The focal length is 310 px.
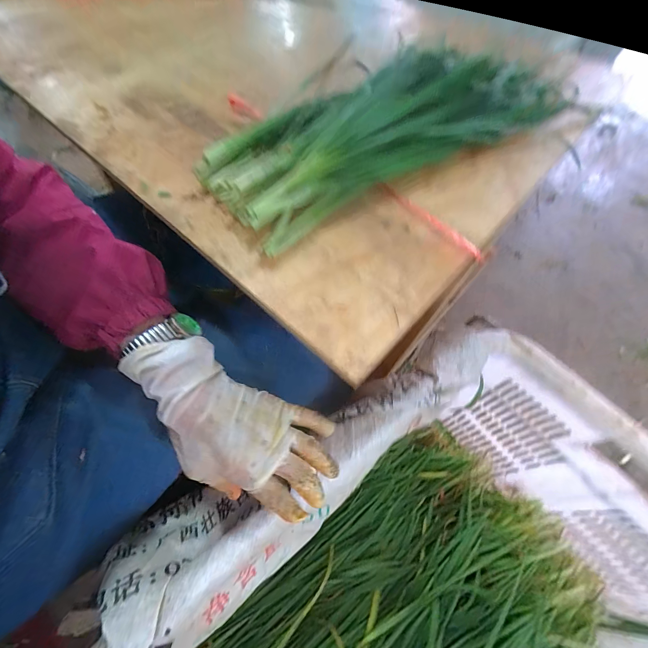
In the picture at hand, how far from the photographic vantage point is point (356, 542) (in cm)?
48.6

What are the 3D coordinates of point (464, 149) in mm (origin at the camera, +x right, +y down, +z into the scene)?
(138, -172, 304)

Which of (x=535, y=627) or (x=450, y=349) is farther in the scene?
(x=535, y=627)

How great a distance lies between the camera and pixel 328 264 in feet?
0.811

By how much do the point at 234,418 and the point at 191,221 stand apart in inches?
6.83

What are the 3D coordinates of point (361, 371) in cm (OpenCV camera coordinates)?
(2.5, 3.1, 20.3)

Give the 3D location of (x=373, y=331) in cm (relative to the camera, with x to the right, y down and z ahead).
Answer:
(3.5, 0.5, 21.9)

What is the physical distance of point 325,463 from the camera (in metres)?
0.265

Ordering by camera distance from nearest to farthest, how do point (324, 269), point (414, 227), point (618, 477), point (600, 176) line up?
point (324, 269) → point (414, 227) → point (618, 477) → point (600, 176)

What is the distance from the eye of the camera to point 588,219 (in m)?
0.973

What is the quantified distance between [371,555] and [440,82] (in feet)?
2.010

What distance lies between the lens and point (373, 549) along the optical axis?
0.484 meters

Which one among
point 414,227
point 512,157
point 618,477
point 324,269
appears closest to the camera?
point 324,269

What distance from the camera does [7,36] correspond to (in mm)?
422

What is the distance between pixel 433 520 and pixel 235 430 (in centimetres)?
42.9

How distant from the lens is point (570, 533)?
0.479 metres

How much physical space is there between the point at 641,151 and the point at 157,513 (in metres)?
1.744

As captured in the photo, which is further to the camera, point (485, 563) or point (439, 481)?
point (439, 481)

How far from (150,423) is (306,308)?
18.8 centimetres

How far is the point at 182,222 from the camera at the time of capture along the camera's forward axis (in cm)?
26.8

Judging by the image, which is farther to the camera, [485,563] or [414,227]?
[485,563]

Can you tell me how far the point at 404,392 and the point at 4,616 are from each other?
37.6cm

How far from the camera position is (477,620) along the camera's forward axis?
16.80 inches
